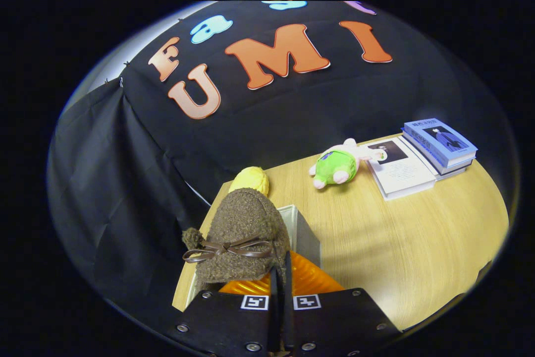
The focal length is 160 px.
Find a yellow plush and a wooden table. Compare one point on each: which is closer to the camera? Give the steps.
Yellow plush: at (252, 179), depth ≈ 55.6 cm
Wooden table: at (406, 247), depth ≈ 25.0 cm
Comparison: 25.0 < 55.6
Closer to the camera: wooden table
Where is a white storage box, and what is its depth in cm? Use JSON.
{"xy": [302, 231], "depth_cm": 25.7}
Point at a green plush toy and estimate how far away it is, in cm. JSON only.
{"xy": [342, 165], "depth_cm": 40.1}
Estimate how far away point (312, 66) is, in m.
0.467
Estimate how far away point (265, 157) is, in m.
0.823
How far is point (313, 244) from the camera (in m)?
0.310
